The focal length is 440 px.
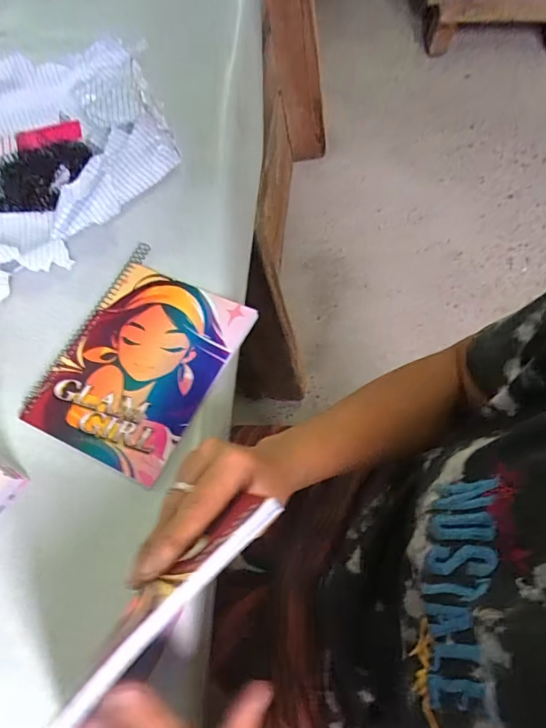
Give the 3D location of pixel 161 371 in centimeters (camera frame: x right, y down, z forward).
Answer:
(-10.6, 0.8, 40.2)

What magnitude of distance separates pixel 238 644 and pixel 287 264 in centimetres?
132.0

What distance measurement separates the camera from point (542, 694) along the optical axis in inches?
6.95

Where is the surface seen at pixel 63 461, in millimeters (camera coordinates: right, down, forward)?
(-182, 85, 356)

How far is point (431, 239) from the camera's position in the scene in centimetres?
158.2

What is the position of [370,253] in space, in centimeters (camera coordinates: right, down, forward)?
(30.2, -34.4, 154.2)

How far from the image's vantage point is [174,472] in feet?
1.16

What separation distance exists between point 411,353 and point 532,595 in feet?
4.06

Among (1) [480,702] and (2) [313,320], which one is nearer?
(1) [480,702]

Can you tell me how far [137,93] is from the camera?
1.655 feet

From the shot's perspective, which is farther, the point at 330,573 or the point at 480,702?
the point at 330,573

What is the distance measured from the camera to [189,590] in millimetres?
191

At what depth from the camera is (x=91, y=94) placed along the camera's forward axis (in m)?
0.49

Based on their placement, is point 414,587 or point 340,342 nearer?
point 414,587

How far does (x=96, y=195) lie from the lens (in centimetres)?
45.6

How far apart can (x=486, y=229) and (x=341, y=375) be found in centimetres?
72.7

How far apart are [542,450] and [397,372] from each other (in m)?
0.16

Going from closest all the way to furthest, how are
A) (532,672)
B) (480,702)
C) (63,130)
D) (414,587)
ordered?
(532,672) < (480,702) < (414,587) < (63,130)

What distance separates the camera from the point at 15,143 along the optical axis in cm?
52.1

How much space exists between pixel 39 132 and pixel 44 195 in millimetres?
101

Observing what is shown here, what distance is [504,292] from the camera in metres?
1.50

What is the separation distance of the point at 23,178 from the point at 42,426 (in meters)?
0.28

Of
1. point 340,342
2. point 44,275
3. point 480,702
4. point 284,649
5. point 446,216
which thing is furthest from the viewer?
point 446,216
